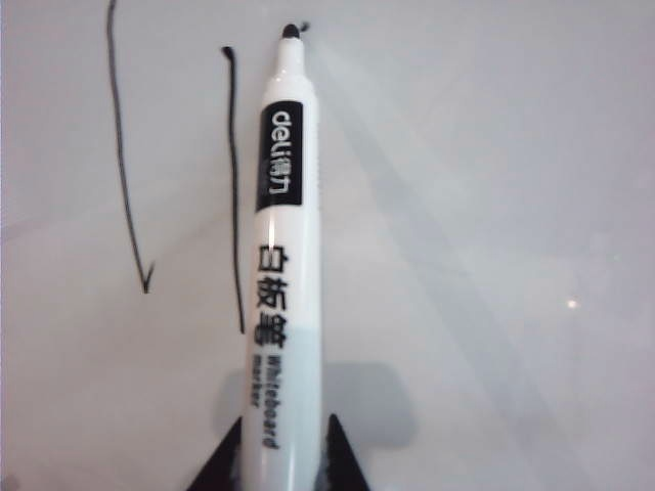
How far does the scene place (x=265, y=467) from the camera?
0.079m

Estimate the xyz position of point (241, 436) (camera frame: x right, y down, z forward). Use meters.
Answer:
(-0.018, 0.038, 0.092)

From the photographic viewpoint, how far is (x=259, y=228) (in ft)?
0.315

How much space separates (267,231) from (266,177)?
0.012 m

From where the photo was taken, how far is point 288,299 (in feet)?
0.301

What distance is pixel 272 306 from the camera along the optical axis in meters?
0.091

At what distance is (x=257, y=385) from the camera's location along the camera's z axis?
3.42 inches

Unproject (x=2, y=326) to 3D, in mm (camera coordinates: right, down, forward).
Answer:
(-209, 52, 295)

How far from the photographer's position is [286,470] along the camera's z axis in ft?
0.259

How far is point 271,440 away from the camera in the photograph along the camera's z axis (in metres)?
0.081

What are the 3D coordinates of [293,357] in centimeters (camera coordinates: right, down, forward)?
(-0.8, 2.2, 8.9)

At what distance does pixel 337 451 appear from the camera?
85 millimetres

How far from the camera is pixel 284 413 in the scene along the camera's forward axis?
0.084 m
